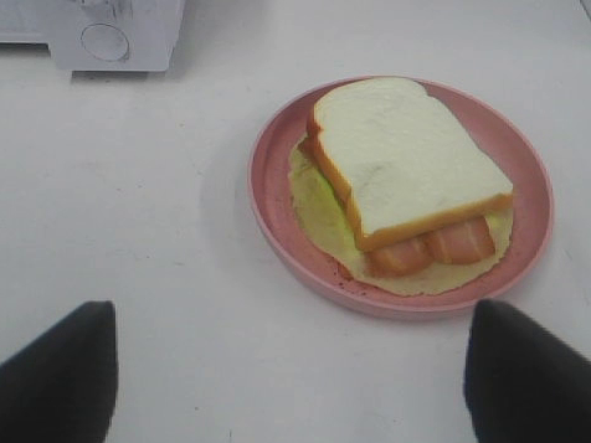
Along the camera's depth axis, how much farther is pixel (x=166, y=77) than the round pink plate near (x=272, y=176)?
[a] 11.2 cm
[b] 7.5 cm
b

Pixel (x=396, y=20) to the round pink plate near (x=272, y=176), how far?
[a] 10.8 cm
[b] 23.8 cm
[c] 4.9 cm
b

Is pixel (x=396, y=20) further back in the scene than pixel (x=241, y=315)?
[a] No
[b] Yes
b

